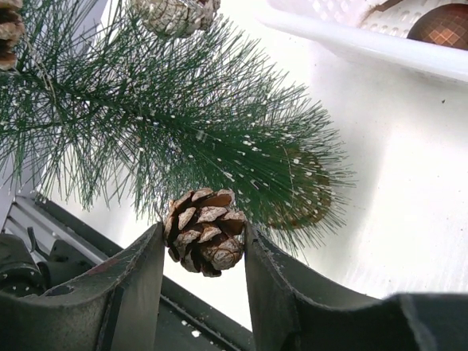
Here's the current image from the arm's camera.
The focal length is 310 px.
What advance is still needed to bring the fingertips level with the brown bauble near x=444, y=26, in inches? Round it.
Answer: 5 in
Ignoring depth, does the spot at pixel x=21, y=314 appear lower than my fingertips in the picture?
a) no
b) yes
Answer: b
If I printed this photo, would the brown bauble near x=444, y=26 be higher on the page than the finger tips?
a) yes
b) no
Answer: a
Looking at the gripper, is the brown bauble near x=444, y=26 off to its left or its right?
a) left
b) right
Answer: b
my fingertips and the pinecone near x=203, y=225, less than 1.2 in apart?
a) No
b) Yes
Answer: b
